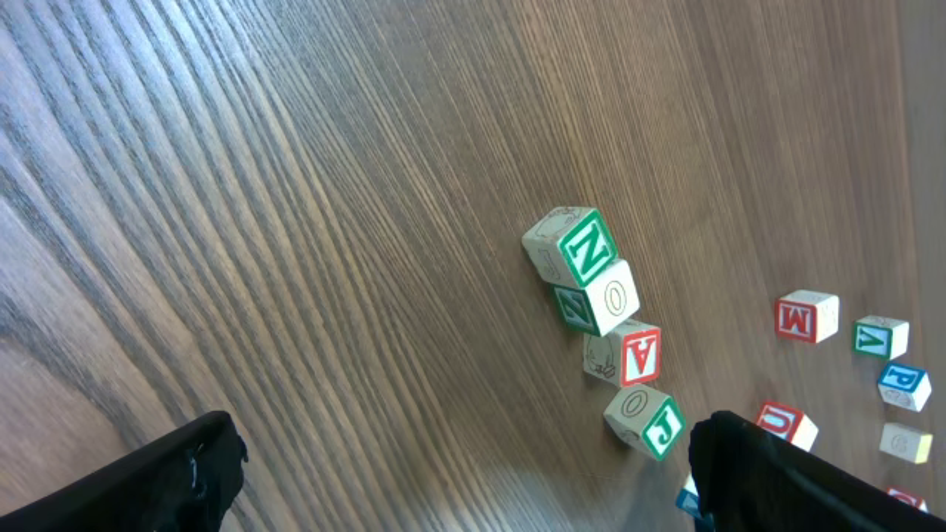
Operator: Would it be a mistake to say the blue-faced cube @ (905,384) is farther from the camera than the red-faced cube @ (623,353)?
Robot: no
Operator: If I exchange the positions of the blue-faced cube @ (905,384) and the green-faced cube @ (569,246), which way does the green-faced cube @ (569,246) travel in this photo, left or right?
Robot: right
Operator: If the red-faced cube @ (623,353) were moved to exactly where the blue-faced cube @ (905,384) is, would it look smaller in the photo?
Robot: yes
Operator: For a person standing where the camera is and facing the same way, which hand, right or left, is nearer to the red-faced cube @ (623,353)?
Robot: right
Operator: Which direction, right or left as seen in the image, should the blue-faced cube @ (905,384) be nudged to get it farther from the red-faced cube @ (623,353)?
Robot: right
